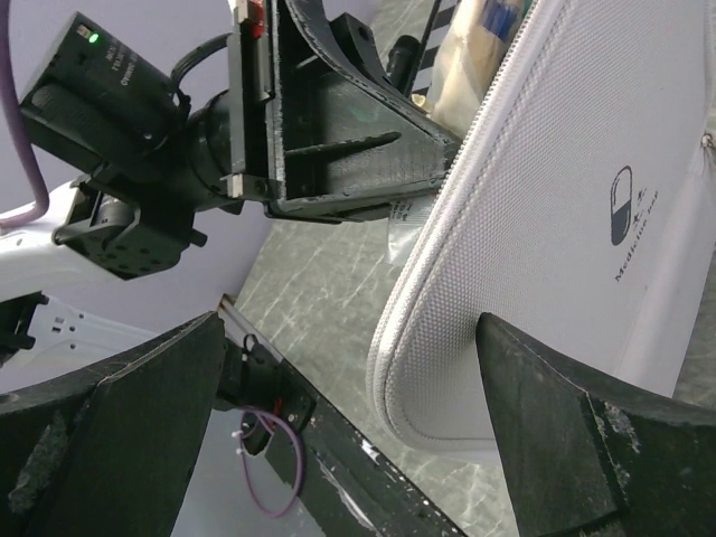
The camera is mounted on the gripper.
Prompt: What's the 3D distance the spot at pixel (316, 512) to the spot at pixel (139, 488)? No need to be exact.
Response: 51 centimetres.

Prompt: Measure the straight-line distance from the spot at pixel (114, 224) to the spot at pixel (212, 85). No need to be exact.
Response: 59 centimetres.

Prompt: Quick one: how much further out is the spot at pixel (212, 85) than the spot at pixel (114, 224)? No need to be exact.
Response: 50 centimetres.

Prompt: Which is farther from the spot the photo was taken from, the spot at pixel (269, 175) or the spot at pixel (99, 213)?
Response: The spot at pixel (99, 213).

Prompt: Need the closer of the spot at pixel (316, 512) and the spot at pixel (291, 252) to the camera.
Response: The spot at pixel (316, 512).

